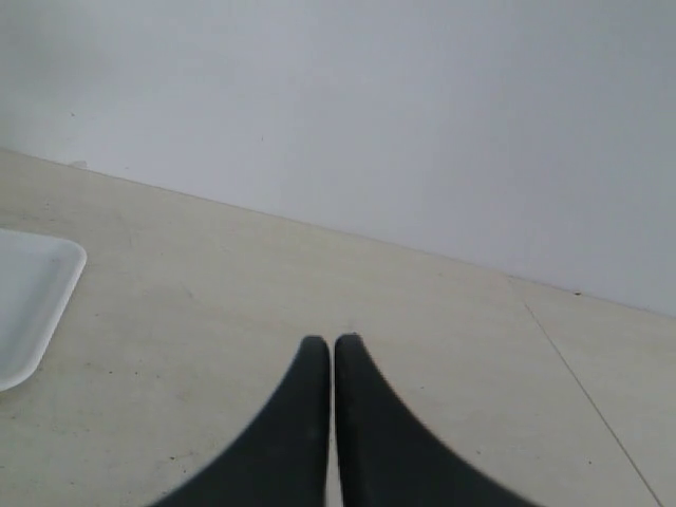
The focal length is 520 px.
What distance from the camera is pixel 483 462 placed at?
1.340 ft

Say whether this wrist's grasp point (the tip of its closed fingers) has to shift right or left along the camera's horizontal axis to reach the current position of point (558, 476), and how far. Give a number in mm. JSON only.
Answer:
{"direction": "right", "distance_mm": 177}

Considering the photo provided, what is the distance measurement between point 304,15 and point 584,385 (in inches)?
19.62

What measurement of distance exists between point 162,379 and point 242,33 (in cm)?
38.5

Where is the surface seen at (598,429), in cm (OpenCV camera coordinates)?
(24.5, 18.6, 49.1)

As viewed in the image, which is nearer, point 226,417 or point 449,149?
point 226,417

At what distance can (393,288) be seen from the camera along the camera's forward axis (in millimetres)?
620

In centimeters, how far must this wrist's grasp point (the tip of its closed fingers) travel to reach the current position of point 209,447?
26.5

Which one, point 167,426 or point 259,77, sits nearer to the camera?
point 167,426

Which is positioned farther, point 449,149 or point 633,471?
point 449,149

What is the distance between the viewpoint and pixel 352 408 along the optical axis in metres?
0.09

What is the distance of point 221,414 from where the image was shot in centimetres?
37.3

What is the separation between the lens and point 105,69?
23.63 inches

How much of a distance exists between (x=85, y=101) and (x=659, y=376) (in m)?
0.75

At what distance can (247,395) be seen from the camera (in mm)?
397

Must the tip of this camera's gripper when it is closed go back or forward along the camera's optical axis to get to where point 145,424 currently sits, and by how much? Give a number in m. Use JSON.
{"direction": "forward", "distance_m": 0.227}

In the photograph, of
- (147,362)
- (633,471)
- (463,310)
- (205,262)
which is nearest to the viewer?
(147,362)

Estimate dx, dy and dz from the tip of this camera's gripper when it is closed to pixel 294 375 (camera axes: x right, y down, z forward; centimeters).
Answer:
(-0.7, -0.5, -2.5)

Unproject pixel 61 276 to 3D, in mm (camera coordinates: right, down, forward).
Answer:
(-236, 39, 452)

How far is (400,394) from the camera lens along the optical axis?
45.1 centimetres

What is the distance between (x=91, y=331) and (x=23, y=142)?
0.35 m

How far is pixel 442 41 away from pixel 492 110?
0.346ft

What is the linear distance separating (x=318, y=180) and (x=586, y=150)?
33.9cm

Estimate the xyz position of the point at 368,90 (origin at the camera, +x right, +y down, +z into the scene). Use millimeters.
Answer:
(38, -166, 616)

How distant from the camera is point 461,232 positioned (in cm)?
71.8

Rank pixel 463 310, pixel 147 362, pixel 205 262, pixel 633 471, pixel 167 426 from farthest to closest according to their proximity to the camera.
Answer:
1. pixel 463 310
2. pixel 205 262
3. pixel 633 471
4. pixel 147 362
5. pixel 167 426

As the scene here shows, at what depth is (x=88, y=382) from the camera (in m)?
0.36
